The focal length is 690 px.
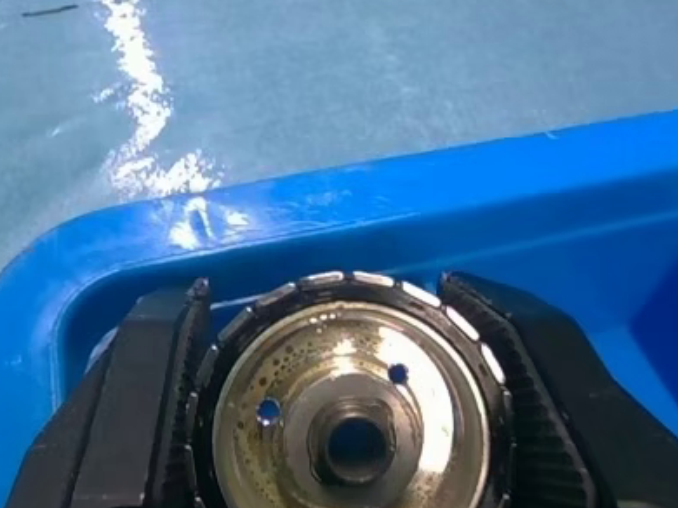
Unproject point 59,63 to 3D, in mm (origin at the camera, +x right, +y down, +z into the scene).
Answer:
(-88, -60, 205)

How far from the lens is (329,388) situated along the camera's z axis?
0.263 ft

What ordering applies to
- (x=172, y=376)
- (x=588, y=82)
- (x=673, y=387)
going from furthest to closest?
(x=588, y=82), (x=673, y=387), (x=172, y=376)

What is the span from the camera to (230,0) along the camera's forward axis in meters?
0.231

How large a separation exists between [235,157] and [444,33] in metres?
0.087

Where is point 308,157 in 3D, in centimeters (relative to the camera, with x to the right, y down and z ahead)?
(-0.9, -2.7, 19.5)

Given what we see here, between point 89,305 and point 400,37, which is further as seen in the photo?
point 400,37

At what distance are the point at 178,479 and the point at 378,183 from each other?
66 mm

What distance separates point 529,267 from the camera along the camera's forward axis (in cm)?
13.9

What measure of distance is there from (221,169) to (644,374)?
115 millimetres

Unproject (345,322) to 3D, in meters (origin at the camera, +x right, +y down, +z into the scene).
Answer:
(0.001, 0.008, 0.084)

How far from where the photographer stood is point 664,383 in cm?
16.3

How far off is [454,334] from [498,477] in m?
0.016

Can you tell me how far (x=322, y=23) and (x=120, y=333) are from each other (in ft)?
0.576

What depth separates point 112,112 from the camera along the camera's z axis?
0.646ft

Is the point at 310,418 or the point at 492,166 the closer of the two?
the point at 310,418

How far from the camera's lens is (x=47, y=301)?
3.95 inches

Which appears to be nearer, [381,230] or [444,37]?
[381,230]

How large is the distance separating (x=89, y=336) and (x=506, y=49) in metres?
0.175

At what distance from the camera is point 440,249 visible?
12.6 centimetres

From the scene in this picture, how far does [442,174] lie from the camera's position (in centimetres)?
12.3

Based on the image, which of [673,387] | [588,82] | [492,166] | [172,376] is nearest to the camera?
[172,376]

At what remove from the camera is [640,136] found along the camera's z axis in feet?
0.435
